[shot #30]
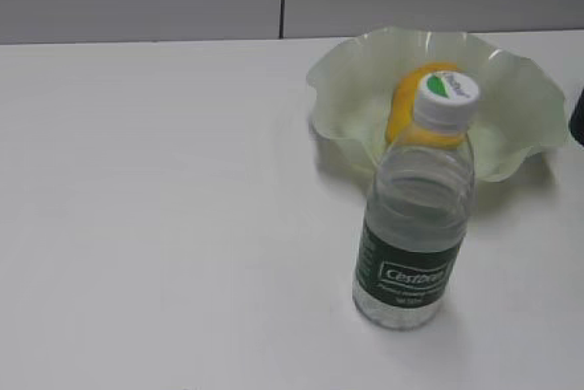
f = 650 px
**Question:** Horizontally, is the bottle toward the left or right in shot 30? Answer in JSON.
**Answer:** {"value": "right"}

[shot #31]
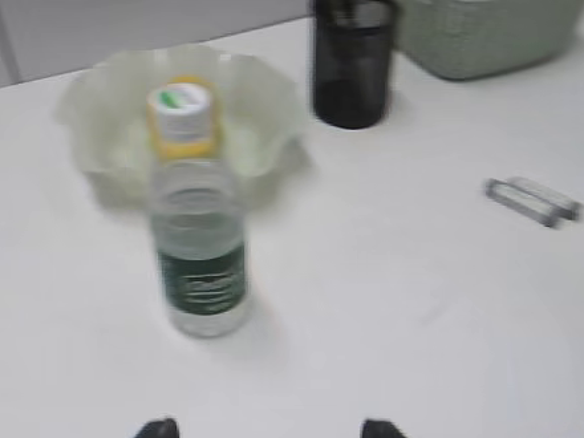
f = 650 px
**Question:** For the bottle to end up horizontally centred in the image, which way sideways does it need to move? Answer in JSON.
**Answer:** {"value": "right"}

